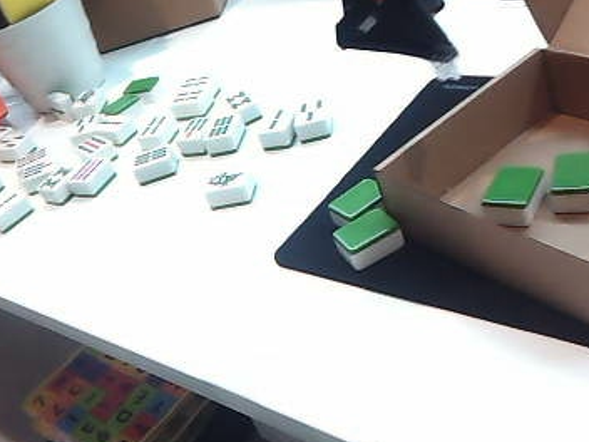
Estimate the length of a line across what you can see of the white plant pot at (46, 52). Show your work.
Actual span ≈ 13.5 cm
Edge pixels: (5, 77), (91, 33)
Span in pixels = √((91 − 5)² + (77 − 33)²) = 97 px
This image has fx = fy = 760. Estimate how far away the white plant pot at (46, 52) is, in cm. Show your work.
Distance = focal length × actual span ÷ span in pixels = 760 × 13.5 ÷ 97 = 105.8 cm
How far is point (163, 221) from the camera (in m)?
0.744
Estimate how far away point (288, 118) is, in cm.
77.1
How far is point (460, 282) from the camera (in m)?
0.537
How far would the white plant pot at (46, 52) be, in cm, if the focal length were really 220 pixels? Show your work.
Distance = focal length × actual span ÷ span in pixels = 220 × 13.5 ÷ 97 = 30.6 cm
